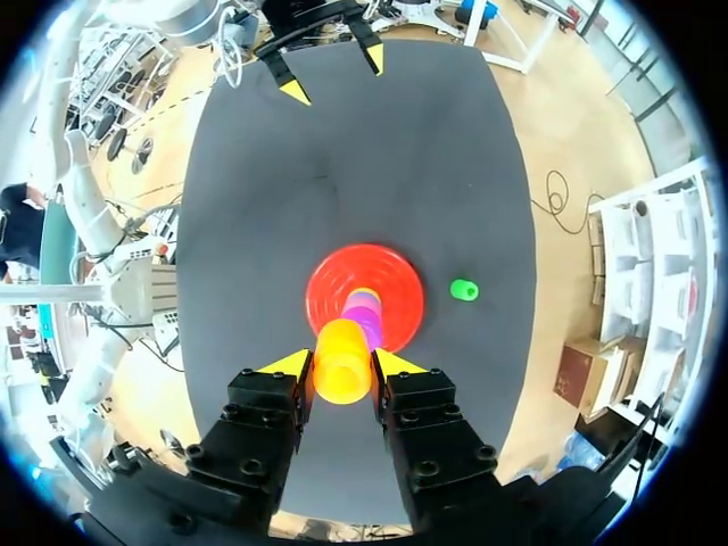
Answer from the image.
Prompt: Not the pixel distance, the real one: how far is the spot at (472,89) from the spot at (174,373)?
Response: 2.034m

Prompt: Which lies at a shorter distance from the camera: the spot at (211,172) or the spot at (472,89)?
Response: the spot at (472,89)

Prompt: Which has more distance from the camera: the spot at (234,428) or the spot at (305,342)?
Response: the spot at (305,342)

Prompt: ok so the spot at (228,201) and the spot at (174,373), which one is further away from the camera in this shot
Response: the spot at (174,373)

